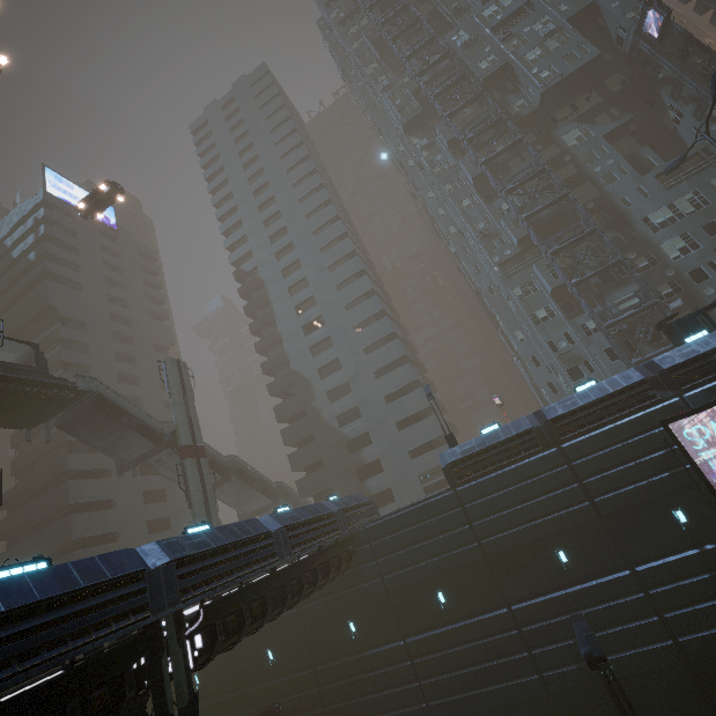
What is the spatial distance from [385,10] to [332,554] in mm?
67542

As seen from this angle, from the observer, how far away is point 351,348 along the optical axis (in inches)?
1642

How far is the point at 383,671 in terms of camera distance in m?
20.2

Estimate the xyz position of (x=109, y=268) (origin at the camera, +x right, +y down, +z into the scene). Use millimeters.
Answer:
(-35248, -12644, 52330)

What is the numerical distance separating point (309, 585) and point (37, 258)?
166ft

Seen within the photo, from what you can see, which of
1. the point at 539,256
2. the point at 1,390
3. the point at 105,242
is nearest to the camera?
the point at 1,390

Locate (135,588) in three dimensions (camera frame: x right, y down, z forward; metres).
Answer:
(-6.06, 6.28, 10.09)

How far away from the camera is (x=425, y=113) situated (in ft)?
156

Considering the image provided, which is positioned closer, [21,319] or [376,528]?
[376,528]

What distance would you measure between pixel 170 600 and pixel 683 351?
24560 millimetres

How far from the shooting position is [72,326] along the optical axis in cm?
4264

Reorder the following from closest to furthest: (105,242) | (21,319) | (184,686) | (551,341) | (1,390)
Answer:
(184,686) < (1,390) < (551,341) < (21,319) < (105,242)

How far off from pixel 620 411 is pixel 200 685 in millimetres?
30904

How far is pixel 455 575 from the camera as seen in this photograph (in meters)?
20.1

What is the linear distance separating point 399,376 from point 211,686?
28038 mm

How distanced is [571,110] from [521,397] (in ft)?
130

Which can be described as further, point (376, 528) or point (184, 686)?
point (376, 528)

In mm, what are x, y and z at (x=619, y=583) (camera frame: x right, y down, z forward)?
(12103, 10432, 17195)

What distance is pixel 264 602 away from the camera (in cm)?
1442

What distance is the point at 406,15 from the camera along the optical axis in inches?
1982

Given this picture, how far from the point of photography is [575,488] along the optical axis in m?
18.7

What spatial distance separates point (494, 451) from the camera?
20.9 m

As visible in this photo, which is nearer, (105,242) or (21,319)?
(21,319)
